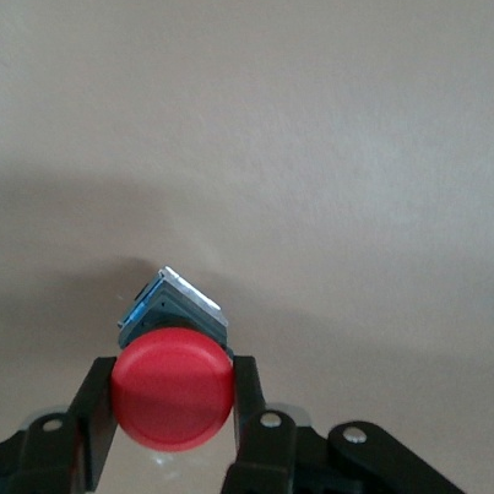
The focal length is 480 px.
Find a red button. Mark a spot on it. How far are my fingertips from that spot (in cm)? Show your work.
Where the fingertips would meet: at (175, 384), depth ≈ 16.4 cm
Red button: at (172, 378), depth ≈ 15.1 cm
Ahead = object depth − fingertip depth = 15.1 − 16.4 = -1.3 cm
Right of the fingertips ≈ 0.0 cm
Down from the fingertips ≈ -0.7 cm
Distance = √(ahead² + right² + down²) = √((-1.3)² + 0.0² + (-0.7)²) = 1.5 cm
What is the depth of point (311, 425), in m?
0.258
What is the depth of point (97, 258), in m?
0.242
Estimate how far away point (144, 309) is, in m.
0.194
